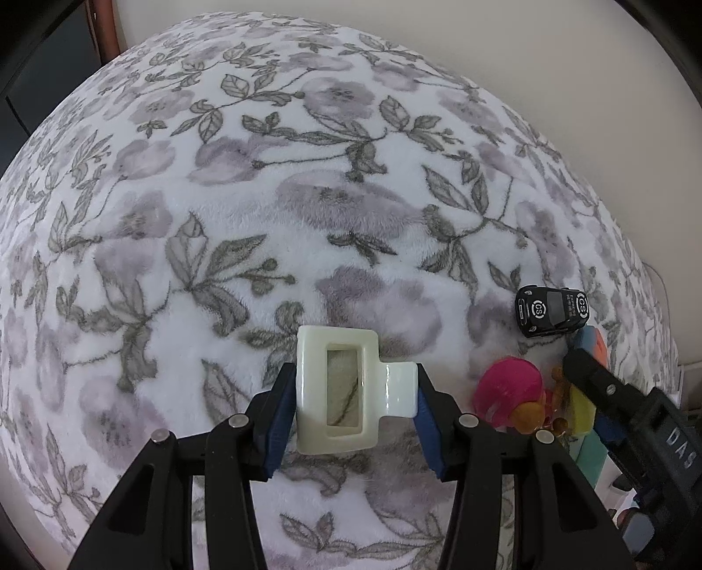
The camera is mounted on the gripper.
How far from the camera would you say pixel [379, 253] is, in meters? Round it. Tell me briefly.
Measured from the camera, pixel [379, 253] is 0.14 m away.
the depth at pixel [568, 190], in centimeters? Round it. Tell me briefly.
The camera sees pixel [568, 190] at a depth of 20 cm.
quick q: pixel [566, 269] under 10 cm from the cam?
nope
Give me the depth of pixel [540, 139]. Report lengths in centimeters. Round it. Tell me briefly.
Pixel [540, 139] has a depth from the camera of 22 cm.
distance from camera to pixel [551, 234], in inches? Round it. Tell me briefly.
Pixel [551, 234] sits 7 in from the camera.
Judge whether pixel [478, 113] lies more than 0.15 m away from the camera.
yep
